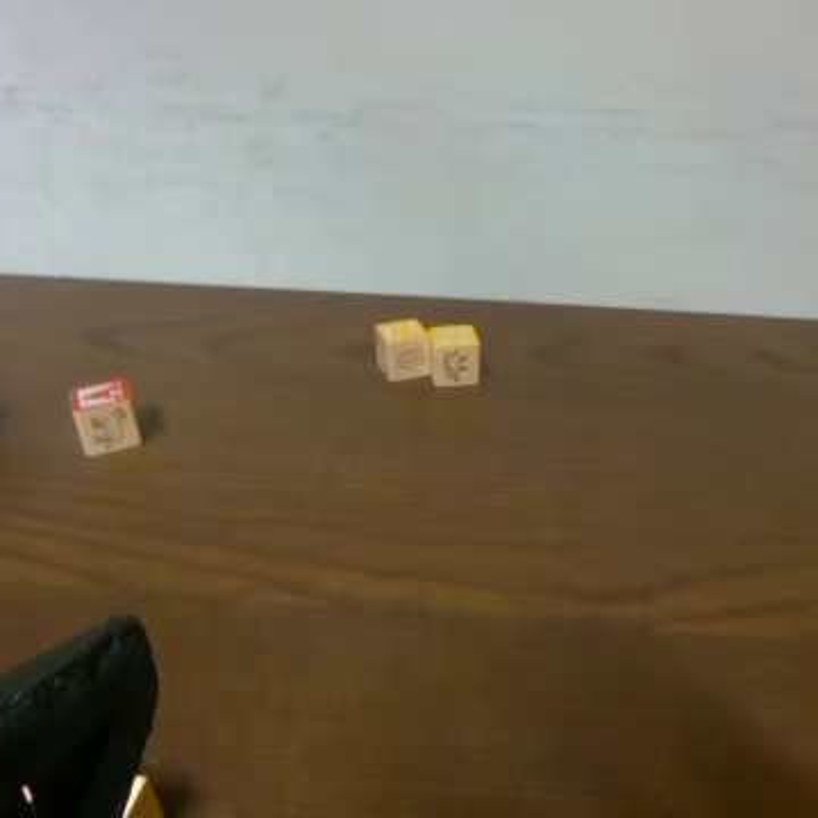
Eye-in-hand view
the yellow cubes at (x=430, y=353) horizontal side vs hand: left
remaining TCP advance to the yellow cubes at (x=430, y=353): 374 mm
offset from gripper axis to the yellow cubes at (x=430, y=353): left 49 mm; down 95 mm
